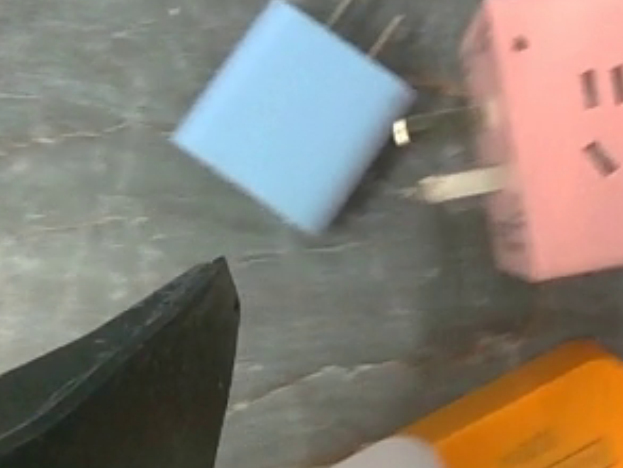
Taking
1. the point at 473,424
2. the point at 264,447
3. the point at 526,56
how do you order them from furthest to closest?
the point at 264,447 → the point at 473,424 → the point at 526,56

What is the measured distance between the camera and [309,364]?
24.3 cm

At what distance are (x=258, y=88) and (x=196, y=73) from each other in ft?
0.109

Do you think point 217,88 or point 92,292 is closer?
point 217,88

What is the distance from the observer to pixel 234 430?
0.244 meters

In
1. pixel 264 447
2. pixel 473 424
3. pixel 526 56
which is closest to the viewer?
pixel 526 56

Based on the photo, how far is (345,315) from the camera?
24.2 centimetres

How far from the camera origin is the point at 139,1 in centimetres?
24.5

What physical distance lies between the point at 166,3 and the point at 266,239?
0.218ft

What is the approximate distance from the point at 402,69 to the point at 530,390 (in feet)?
0.293

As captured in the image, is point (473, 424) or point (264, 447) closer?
point (473, 424)

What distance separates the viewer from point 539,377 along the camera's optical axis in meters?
0.216

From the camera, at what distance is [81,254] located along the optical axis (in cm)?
24.6

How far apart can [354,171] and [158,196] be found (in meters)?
0.056

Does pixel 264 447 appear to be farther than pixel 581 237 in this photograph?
Yes

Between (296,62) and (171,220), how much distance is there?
56 mm

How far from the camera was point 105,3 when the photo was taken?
0.245 meters

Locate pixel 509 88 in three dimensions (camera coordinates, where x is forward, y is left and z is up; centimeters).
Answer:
(18.0, -4.0, 2.9)

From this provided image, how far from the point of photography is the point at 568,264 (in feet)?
0.593

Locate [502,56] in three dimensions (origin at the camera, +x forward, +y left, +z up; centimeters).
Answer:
(18.0, -3.9, 3.6)

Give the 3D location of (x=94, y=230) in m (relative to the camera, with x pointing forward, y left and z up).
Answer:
(0.246, 0.054, 0.001)

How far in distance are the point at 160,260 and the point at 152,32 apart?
0.193 feet

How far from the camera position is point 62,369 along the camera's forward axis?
10.5cm
